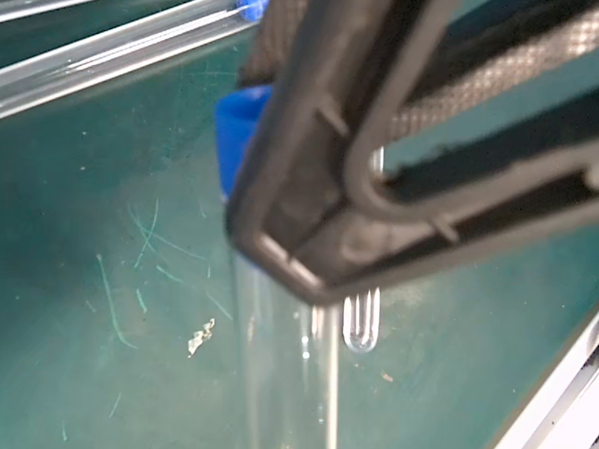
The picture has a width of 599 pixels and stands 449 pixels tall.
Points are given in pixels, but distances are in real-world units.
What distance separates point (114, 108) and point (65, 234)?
45mm

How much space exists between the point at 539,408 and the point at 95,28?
0.250 metres

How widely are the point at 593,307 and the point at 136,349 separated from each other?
218 mm

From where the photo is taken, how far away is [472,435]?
0.252 meters

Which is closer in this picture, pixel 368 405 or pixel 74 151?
pixel 74 151

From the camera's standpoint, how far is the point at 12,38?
0.175 m

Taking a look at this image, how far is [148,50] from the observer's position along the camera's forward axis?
0.623 ft

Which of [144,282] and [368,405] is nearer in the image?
[144,282]

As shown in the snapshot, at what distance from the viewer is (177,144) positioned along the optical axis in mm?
197

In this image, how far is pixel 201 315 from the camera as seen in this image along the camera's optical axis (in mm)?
205

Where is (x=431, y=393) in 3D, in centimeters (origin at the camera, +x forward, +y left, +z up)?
(24.3, -5.7, -6.7)

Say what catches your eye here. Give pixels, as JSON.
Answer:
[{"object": "stopper", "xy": [239, 140]}, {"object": "clear test tube", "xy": [289, 395]}]

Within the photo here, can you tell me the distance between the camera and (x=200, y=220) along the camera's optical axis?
202mm

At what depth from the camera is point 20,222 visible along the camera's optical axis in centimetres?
18.2

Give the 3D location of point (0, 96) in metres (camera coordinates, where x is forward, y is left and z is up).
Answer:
(0.176, 0.103, 0.041)

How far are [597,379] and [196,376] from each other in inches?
7.77

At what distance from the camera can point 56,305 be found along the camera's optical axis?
188 millimetres
